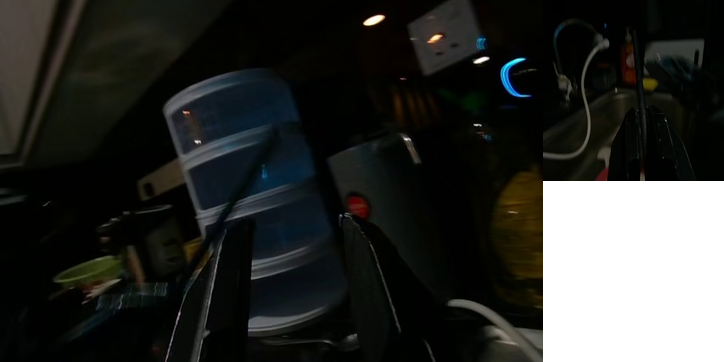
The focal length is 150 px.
**Question:** Work out how far the point at (599, 43) is from the camera's viewpoint. Give it in cm.
**Answer:** 53.3 cm

**Question:** What is the distance between the point at (599, 43) and the stick at (640, 94), measured point to point? Give it in cm.
**Answer:** 47.7 cm

**Question:** The stick at (640, 94) is how far from the camera? Give it in cm.
**Answer:** 10.4 cm

**Question:** Quick one: how much further out is the point at (564, 131) than the point at (634, 138)? Give it in cm.
**Answer:** 39.5 cm

